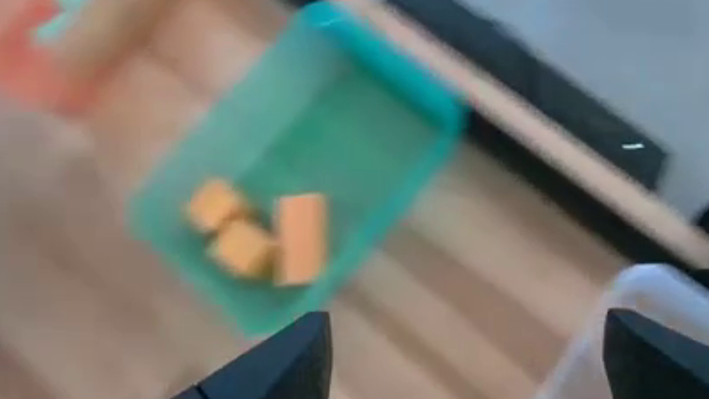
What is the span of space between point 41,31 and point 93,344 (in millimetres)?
236

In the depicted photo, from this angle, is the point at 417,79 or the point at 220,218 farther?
the point at 220,218

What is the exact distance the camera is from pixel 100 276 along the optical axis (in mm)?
440

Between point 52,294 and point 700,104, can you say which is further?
point 700,104

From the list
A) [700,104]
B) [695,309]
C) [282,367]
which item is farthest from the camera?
[700,104]

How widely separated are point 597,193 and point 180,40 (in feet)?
1.101

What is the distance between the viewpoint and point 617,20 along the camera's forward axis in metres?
1.389

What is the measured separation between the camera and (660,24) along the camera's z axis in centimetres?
136.3

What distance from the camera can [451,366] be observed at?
1.214 ft

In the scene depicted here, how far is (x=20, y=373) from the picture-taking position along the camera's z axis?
43.4 centimetres

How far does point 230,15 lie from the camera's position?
47.3 centimetres

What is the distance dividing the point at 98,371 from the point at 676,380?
0.424 metres

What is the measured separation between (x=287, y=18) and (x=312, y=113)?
0.271 feet

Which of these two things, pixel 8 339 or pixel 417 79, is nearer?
pixel 417 79

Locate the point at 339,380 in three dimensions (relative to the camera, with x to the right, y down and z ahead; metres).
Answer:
(-0.009, 0.121, 0.384)

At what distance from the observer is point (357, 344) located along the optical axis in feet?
1.270

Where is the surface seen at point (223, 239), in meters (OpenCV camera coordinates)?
(-0.085, 0.027, 0.395)

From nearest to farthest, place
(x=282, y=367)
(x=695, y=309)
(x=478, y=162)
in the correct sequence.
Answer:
(x=282, y=367) → (x=695, y=309) → (x=478, y=162)

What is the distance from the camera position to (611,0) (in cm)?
140.4

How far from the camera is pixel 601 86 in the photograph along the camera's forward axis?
53.27 inches

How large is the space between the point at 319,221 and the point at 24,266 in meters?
0.231

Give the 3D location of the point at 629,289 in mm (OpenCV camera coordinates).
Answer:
(157, 51, 312)

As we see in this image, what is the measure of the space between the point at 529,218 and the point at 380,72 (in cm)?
14.5
